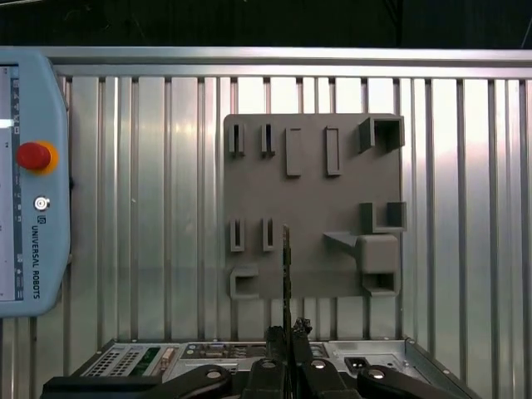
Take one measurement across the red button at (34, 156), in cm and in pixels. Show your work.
Real size ~ 2.8 cm
Edge pixels: (34, 142), (34, 169)
Size in the image = 169 - 142 = 27 px
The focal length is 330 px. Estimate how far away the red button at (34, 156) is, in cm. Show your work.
Distance = focal length * real size / size in the image = 330 * 2.8 / 27 = 34.2 cm
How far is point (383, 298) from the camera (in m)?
0.394
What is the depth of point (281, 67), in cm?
39.4
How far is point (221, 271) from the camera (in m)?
0.388
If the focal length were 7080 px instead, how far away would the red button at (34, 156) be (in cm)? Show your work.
Distance = focal length * real size / size in the image = 7080 * 2.8 / 27 = 734.2 cm
